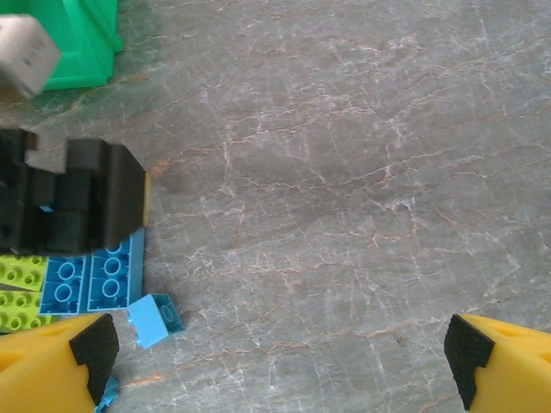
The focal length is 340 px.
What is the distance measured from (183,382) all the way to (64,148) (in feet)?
0.76

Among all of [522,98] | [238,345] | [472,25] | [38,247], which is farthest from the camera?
[472,25]

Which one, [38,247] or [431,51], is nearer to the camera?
[38,247]

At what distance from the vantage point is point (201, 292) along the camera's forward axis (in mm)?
263

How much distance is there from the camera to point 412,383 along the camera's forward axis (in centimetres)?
23.3

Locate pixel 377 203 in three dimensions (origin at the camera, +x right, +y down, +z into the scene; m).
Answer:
(0.079, 0.000, 0.270)

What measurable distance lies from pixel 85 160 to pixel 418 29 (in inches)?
11.91

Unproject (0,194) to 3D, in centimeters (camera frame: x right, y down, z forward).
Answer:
(-12.7, -0.4, 15.2)

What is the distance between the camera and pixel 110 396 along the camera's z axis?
23.6cm

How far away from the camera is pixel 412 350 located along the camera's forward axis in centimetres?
23.9

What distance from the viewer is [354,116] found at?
0.959 ft

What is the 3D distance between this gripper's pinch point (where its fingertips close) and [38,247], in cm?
14.1

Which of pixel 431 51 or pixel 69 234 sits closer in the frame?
pixel 69 234

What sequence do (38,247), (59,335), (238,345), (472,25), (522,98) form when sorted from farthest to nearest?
(472,25), (522,98), (238,345), (38,247), (59,335)

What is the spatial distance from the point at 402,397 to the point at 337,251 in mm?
110

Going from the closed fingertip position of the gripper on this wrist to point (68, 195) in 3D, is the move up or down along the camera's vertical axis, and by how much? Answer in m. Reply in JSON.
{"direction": "up", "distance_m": 0.039}

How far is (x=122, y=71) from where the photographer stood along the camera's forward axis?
327mm

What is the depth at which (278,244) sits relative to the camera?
26.8cm

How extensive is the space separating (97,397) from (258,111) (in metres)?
0.26

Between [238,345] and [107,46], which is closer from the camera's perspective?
[238,345]

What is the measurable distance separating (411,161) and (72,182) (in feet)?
0.79

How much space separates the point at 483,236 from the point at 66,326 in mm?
272

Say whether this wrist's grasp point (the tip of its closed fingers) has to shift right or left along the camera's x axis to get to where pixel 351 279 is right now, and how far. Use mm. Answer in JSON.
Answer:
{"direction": "right", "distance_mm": 55}

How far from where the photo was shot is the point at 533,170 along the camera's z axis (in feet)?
0.87

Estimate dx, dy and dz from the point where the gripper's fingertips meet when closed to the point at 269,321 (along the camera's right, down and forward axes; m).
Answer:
(-0.008, 0.053, 0.159)

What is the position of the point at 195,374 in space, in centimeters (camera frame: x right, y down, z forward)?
(-6.2, 12.6, 24.7)

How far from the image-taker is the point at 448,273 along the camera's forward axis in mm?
251
